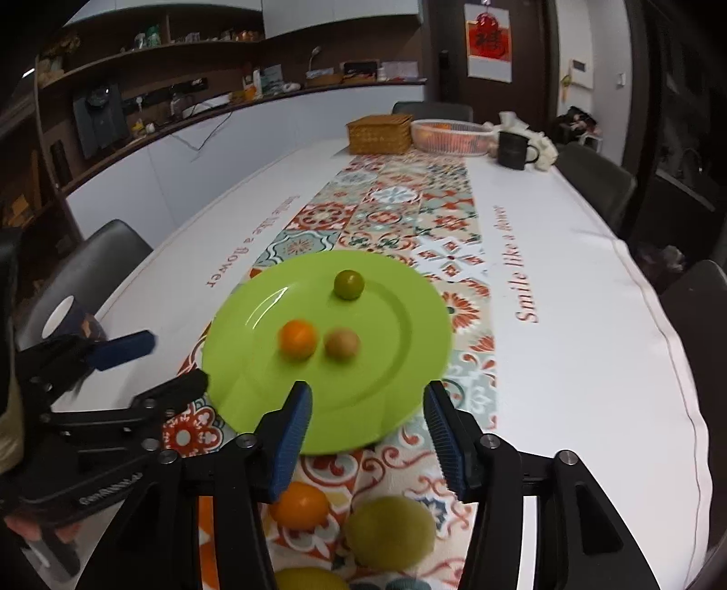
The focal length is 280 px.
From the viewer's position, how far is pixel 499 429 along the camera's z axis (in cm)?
17.5

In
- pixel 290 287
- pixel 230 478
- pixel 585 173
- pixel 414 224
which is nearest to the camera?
pixel 230 478

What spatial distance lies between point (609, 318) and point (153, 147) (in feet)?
4.371

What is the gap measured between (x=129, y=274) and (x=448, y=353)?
0.579 m

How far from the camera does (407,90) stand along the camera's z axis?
51.16 inches

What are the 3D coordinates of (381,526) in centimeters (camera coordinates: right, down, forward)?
(0.7, 10.4, 10.8)

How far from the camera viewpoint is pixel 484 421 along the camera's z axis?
0.593 feet

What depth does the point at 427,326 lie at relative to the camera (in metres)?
0.225

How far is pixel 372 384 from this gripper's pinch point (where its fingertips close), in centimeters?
7.7

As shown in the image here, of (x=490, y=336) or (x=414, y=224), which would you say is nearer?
(x=490, y=336)

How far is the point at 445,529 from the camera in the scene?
5.15 inches

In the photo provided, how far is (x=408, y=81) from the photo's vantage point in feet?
4.218

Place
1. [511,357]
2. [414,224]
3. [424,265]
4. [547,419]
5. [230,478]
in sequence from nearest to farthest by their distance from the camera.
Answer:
[230,478]
[547,419]
[511,357]
[424,265]
[414,224]

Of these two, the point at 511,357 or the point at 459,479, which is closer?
the point at 459,479

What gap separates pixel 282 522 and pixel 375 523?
59mm

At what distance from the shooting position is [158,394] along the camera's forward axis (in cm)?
10.7

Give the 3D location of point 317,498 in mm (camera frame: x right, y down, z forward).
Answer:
(-29, 107, 133)

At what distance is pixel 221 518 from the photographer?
4.6cm

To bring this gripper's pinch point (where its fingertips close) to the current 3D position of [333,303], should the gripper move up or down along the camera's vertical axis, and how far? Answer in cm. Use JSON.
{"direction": "up", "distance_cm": 4.5}

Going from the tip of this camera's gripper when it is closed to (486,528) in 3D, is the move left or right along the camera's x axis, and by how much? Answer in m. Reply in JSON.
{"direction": "right", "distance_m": 0.026}

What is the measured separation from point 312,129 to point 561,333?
1928 mm

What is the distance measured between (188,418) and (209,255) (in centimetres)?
27.6

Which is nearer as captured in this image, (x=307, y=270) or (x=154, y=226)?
(x=307, y=270)

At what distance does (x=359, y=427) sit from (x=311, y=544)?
88 mm

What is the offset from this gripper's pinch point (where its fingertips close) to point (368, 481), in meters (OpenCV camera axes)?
(0.000, 0.074, 0.030)

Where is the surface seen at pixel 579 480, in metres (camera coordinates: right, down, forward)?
(0.063, 0.050, 0.053)

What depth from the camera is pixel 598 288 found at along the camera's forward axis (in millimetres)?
266
